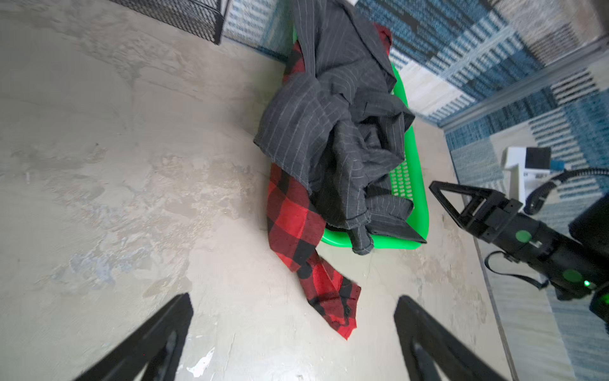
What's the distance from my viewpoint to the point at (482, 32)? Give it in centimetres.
45.1 centimetres

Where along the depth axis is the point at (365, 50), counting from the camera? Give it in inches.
15.5 inches

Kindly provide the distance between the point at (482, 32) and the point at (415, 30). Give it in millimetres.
151 millimetres

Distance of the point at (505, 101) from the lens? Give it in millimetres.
621 millimetres

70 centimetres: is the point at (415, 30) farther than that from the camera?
no

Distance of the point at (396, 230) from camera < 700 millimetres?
yes

